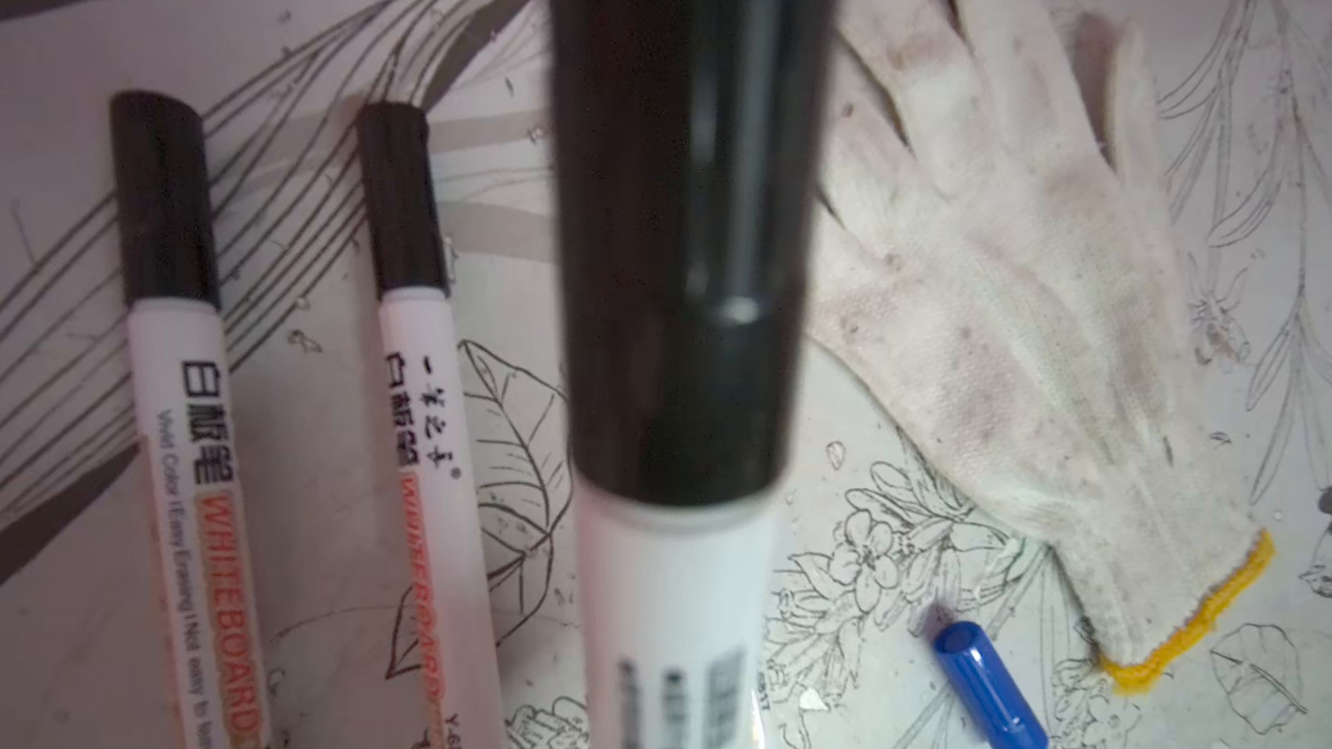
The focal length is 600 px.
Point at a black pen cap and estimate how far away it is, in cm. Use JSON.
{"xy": [160, 177], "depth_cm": 10.2}
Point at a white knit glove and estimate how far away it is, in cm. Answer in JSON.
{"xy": [998, 295], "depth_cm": 16.5}
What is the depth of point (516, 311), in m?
0.131
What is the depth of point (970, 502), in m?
0.166
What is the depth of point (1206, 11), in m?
0.201
